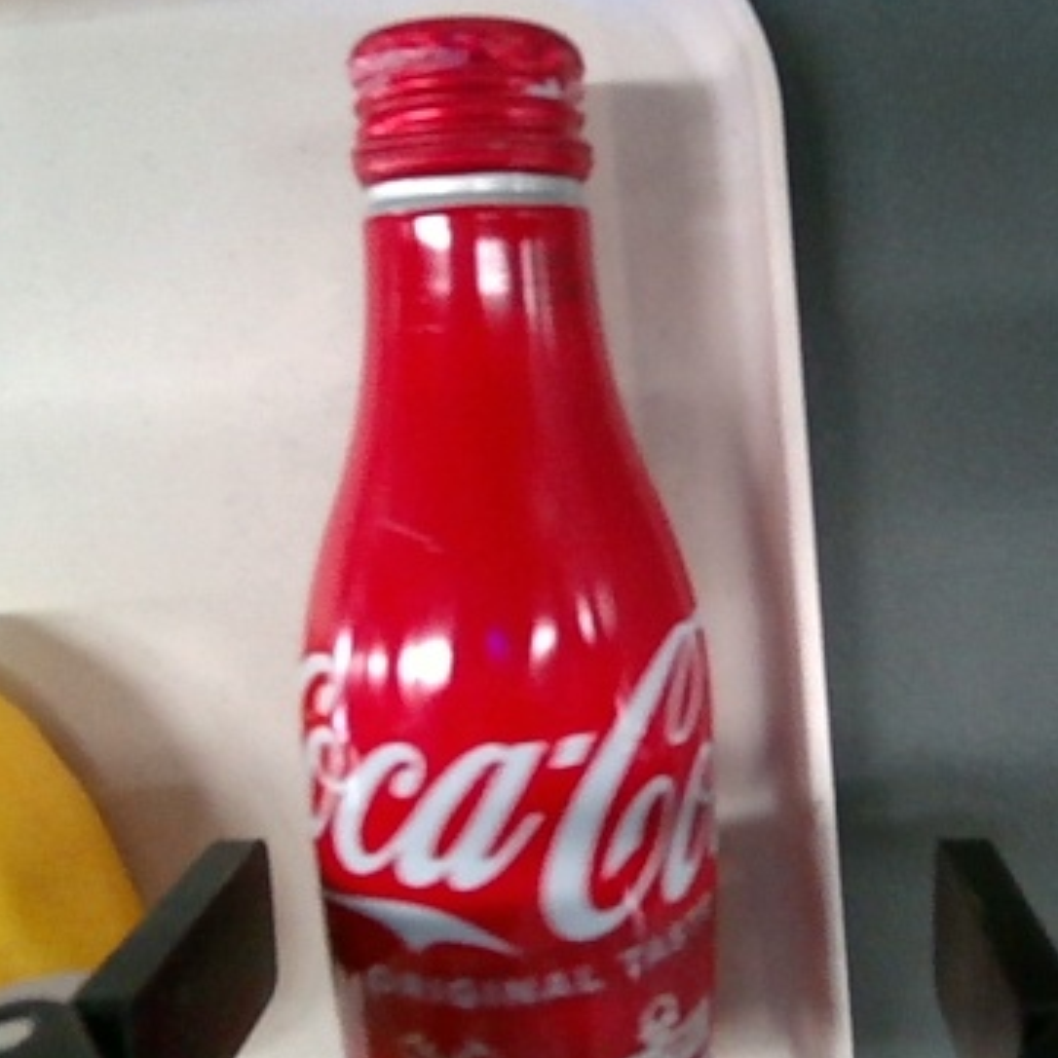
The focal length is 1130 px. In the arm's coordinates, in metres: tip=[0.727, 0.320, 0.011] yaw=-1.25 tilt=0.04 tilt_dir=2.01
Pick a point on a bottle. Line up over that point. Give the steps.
Bottle: at (510, 708)
Where the gripper would land: (592, 861)
Offset right in the image ≈ -0.005 m
Offset up in the image ≈ 0.032 m
Image right, in the arm's axes = (cos(yaw), sin(yaw)) = (cos(-1.25), sin(-1.25)) = (0.315, -0.949)
Image up, in the arm's axes = (-sin(yaw), cos(yaw)) = (0.949, 0.315)
Move = offset right × image right + offset up × image up = -0.005 × (0.315, -0.949) + 0.032 × (0.949, 0.315) = (0.029, 0.015) m
Target = tip + move = (0.727, 0.320) + (0.029, 0.015) = (0.756, 0.335) m
Distance to move = √(0.029² + 0.015²) = 0.033 m
Lined up to begin with (within 0.02 m)? 0.033 ≥ 0.02, so no
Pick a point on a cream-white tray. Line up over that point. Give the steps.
Cream-white tray: at (36, 197)
Where the gripper would land: (592, 861)
Offset right in the image ≈ -0.085 m
Offset up in the image ≈ 0.094 m
Image right, in the arm's axes = (cos(yaw), sin(yaw)) = (cos(-1.25), sin(-1.25)) = (0.315, -0.949)
Image up, in the arm's axes = (-sin(yaw), cos(yaw)) = (0.949, 0.315)
Move = offset right × image right + offset up × image up = -0.085 × (0.315, -0.949) + 0.094 × (0.949, 0.315) = (0.062, 0.110) m
Target = tip + move = (0.727, 0.320) + (0.062, 0.110) = (0.789, 0.430) m
Distance to move = √(0.062² + 0.110²) = 0.126 m
Lined up to begin with (within 0.02 m)? 0.126 ≥ 0.02, so no
